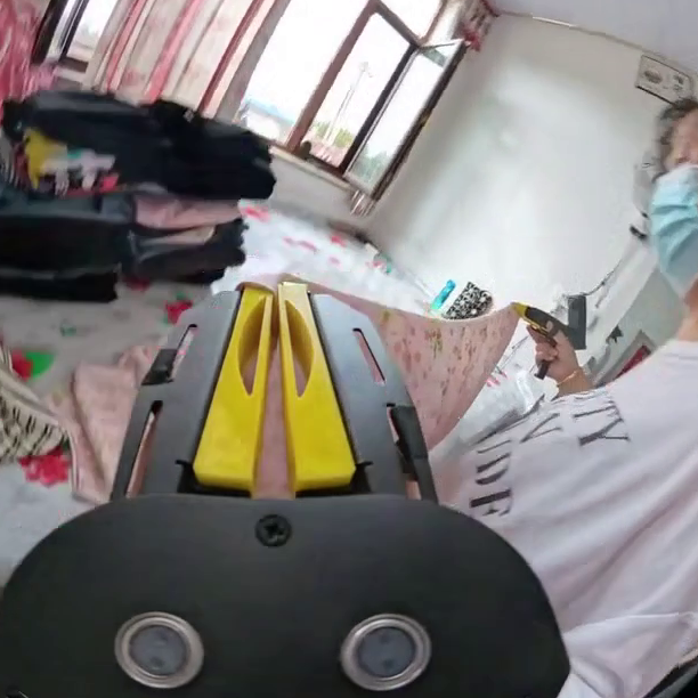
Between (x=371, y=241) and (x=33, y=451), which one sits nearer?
(x=33, y=451)

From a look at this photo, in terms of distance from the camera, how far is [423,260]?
2.810m

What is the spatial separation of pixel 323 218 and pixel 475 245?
4.452ft

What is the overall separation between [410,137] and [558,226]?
135.1 centimetres

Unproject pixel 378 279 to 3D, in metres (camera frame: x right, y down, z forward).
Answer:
(0.229, -0.515, 2.411)

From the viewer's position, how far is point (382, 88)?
2373 mm

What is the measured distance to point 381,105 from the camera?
2439mm

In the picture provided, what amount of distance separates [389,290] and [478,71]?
2.296 m

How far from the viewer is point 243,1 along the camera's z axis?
107.7cm

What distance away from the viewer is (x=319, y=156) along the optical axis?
2.581 m

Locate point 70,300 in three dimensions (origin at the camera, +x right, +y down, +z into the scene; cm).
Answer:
(-70.0, -9.1, 60.2)

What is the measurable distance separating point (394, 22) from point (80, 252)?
3.082 m

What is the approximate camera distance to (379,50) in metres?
2.066

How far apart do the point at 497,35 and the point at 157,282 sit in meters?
3.607

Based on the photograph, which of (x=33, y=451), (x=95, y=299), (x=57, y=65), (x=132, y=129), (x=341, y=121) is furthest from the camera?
(x=341, y=121)

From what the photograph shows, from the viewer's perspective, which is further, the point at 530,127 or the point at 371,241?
the point at 371,241

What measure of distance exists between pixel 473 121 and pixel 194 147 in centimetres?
273.8

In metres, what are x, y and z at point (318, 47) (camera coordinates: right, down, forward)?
(-0.114, -2.312, 1.765)

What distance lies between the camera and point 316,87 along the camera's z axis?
202.7 cm

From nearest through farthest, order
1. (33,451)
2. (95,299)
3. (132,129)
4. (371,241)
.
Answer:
(33,451) < (132,129) < (95,299) < (371,241)

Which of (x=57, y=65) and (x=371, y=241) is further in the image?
(x=371, y=241)

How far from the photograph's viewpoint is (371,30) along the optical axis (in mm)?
1876

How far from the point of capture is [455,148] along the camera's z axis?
96.83 inches
